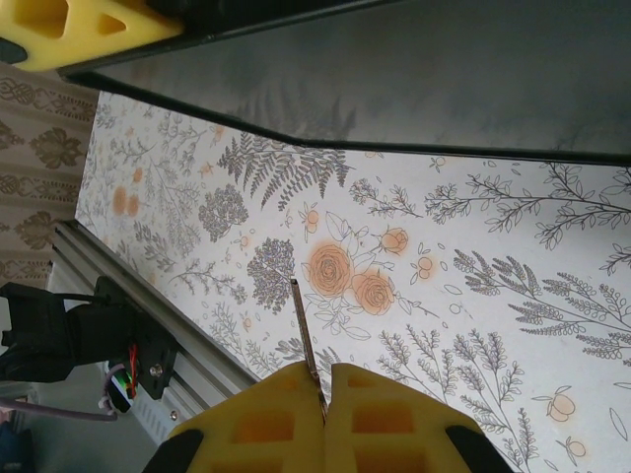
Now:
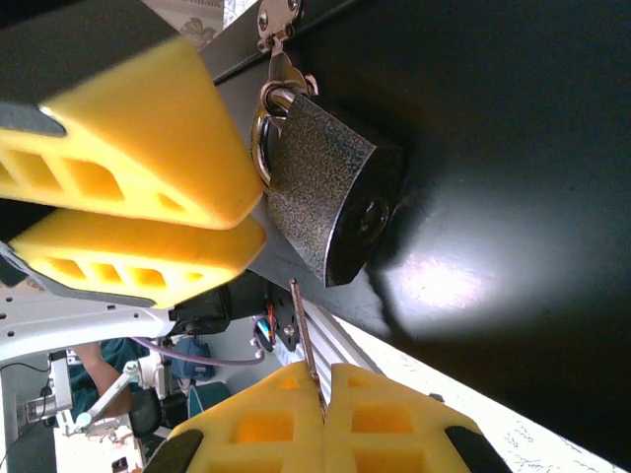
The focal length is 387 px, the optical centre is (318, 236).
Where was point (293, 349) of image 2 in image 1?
[159, 396]
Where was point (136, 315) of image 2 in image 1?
out of view
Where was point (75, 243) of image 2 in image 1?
out of view
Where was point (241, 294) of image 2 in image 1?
[94, 327]
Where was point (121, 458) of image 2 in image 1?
out of view
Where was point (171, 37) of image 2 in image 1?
moved
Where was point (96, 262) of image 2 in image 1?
out of view
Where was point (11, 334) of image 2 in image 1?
out of view
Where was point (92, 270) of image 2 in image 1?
out of view
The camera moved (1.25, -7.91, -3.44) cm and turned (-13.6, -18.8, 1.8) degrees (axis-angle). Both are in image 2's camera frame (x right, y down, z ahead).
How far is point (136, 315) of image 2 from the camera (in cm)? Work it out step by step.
In image 1: out of view, so can't triangulate
Depth ≈ 42.2 cm
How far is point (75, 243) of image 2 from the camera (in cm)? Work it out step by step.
In image 1: out of view, so can't triangulate
Depth ≈ 10.0 cm
